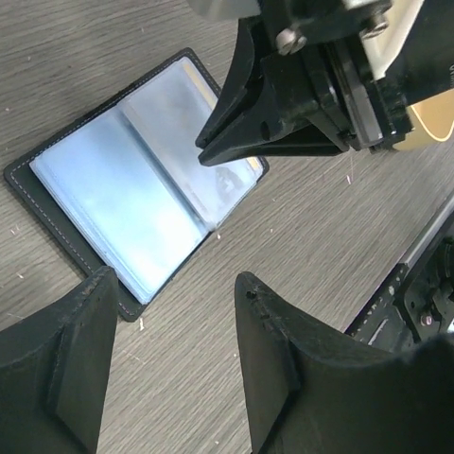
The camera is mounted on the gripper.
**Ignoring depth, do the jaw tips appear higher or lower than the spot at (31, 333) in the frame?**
higher

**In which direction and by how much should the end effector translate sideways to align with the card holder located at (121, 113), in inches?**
1.3 in to the left

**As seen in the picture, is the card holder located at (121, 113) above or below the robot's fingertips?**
above

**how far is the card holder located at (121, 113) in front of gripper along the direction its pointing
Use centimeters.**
11.9 cm

